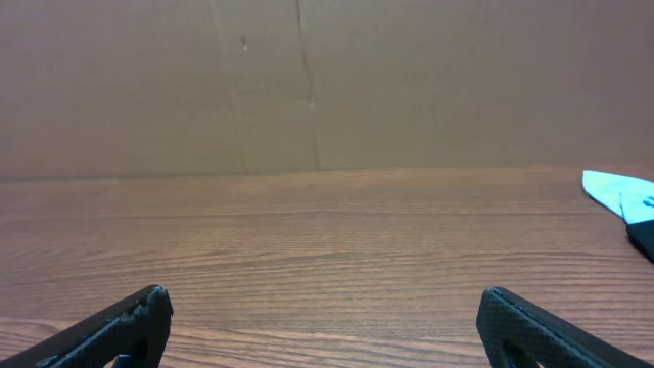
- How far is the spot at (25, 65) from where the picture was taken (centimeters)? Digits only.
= 64.0
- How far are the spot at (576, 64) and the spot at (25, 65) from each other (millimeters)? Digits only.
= 984
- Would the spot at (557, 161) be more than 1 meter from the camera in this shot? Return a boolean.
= false
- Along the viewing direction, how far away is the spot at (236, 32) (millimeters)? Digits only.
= 557
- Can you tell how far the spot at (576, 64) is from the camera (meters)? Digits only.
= 0.508
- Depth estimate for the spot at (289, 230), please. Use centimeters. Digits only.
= 46.6
